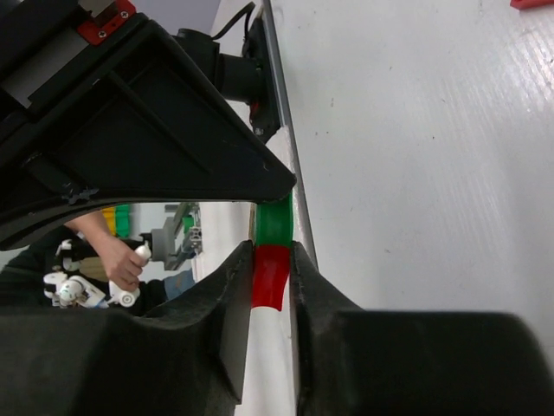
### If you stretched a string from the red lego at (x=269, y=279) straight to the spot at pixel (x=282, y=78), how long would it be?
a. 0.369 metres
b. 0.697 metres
a

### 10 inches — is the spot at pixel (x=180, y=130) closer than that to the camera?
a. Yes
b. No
a

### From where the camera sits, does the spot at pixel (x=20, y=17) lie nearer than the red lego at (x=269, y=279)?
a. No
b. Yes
b

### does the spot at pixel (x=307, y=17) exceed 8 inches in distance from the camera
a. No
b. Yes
b

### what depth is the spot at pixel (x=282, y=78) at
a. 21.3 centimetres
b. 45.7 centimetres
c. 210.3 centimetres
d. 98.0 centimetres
b

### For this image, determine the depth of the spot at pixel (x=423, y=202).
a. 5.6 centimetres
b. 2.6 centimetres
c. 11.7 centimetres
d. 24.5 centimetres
d

